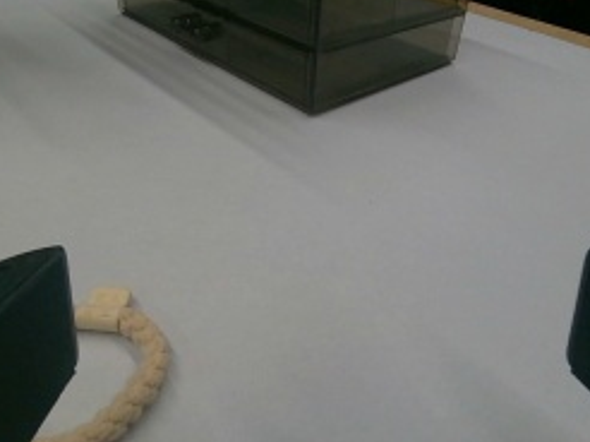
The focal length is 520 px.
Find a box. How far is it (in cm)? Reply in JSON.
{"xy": [324, 20], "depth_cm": 26.1}
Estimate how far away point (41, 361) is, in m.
0.076
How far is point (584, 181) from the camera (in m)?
0.245
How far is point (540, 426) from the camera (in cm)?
14.4
